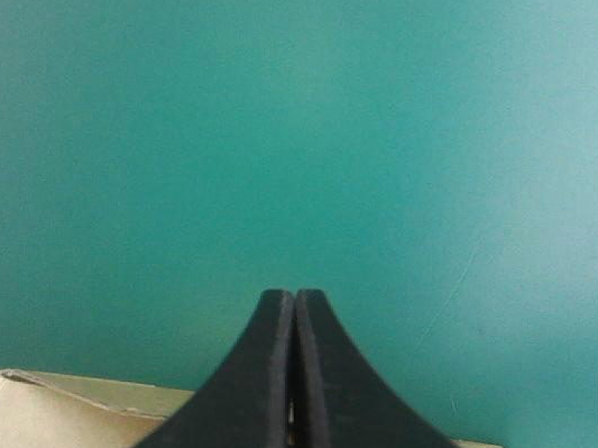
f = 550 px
Of the spot at pixel (212,316) and the spot at pixel (430,127), the one in front from the camera's view is the spot at pixel (430,127).
The direct distance between the spot at pixel (430,127) and the spot at pixel (571,34) works out to 8.1 centimeters.
From the lens, the spot at pixel (555,1) is about 28.0 centimeters away.
The camera sees the spot at pixel (499,230) at a depth of 27.6 centimeters.
